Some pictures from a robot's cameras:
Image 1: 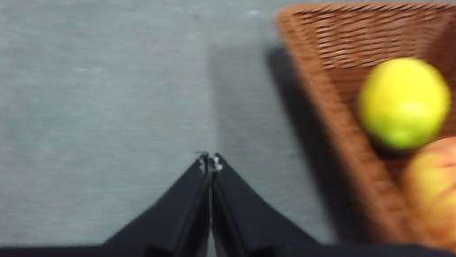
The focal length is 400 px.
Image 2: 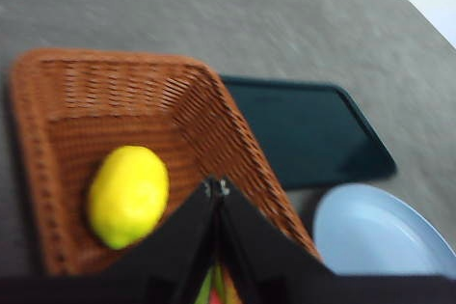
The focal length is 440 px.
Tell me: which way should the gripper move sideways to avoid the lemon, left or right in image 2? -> right
